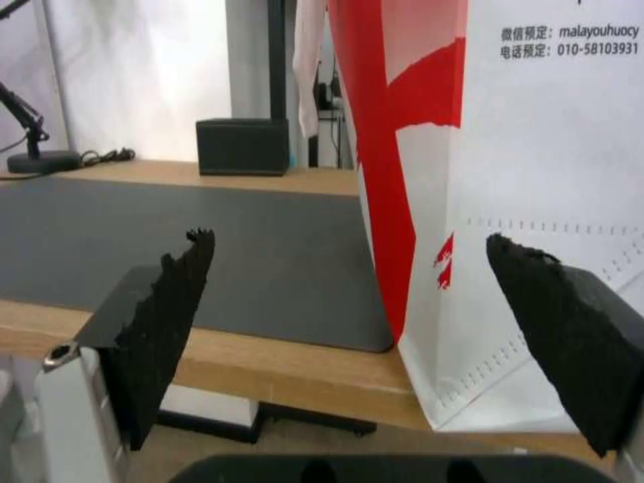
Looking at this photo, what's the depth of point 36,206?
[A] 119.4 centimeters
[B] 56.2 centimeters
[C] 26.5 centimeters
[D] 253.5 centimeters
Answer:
B
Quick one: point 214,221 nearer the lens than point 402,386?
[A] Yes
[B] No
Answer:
B
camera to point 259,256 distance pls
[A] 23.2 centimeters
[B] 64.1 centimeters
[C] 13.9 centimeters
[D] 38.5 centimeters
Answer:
D
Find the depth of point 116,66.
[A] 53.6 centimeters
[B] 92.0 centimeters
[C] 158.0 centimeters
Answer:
B
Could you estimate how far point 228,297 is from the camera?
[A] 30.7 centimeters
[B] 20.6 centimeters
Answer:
A
